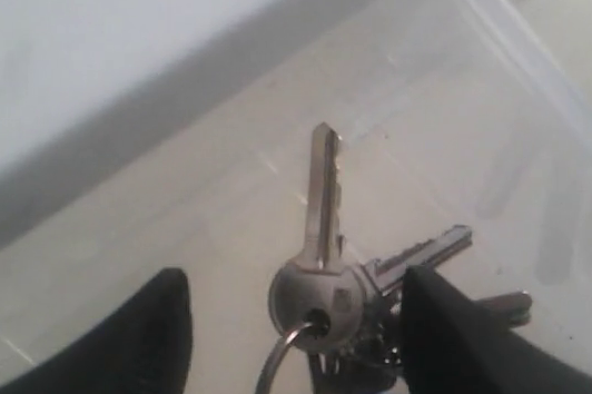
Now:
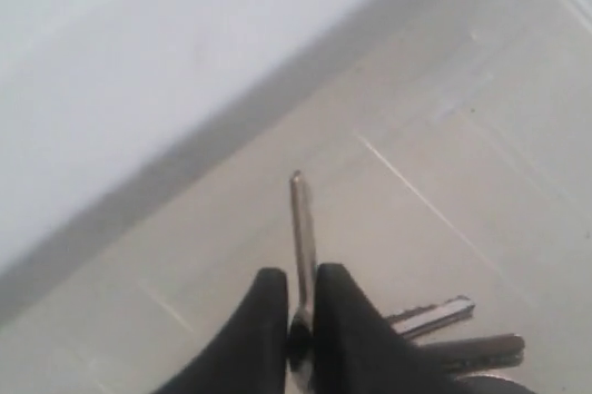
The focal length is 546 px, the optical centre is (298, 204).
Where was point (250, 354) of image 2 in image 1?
on the gripper
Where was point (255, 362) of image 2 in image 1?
on the gripper
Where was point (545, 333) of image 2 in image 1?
hidden
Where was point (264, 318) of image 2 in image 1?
on the gripper
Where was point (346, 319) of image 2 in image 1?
on the gripper
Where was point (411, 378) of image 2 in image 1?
on the gripper
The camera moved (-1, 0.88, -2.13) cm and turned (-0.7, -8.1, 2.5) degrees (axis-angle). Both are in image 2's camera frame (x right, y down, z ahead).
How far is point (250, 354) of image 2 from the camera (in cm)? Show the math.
Same point in image 1: it moves with the camera, so can't triangulate
Estimated depth ≈ 9.1 cm
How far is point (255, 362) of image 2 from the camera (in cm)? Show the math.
Same point in image 1: it moves with the camera, so can't triangulate
Estimated depth ≈ 9.3 cm
